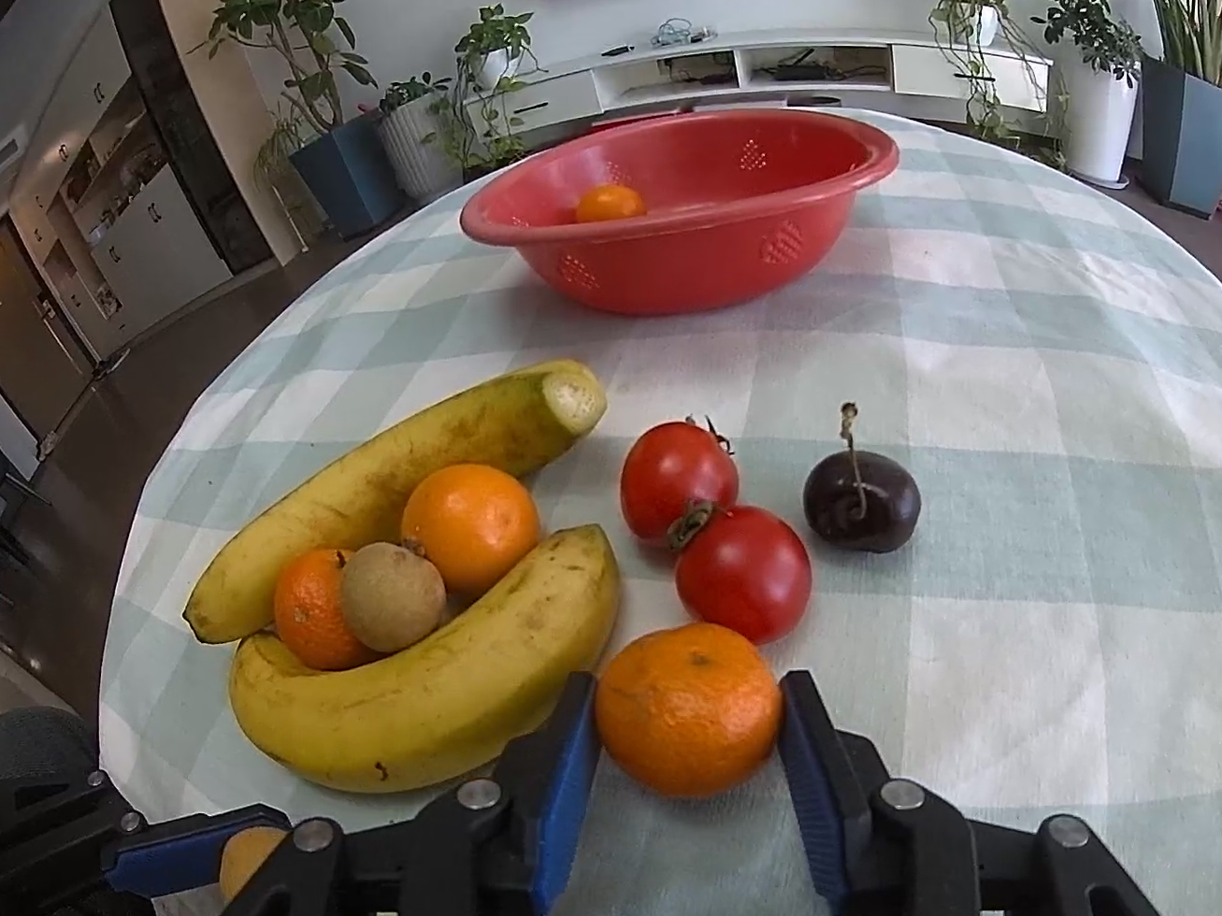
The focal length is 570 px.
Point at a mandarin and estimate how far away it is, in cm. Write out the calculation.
Location: (689, 708)
Opposite edges: (605, 745), (773, 678)
Size in the image = √((773 − 605)² + (745 − 678)²) = 181 px
Real size ≈ 3.4 cm
Depth = focal length × real size ÷ size in the image = 570 × 3.4 ÷ 181 = 10.7 cm
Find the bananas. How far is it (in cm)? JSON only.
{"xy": [423, 697], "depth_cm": 11.1}
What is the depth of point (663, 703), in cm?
9.9
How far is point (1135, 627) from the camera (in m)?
0.114
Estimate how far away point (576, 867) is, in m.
0.109
